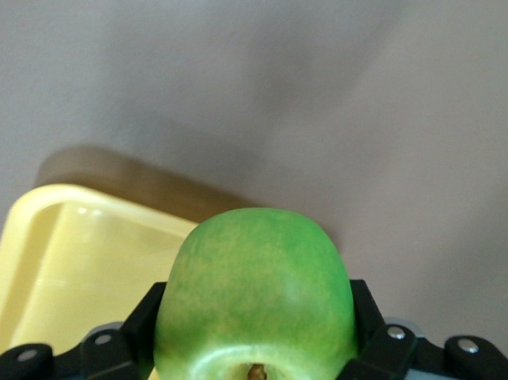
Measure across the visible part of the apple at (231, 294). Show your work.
Physical size ≈ 6.9 cm
Opposite edges: (164, 294), (350, 294)
Size in pixels = 350 - 164 = 186 px
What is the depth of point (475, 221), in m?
0.362
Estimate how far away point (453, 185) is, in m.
0.333
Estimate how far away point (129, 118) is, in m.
0.245
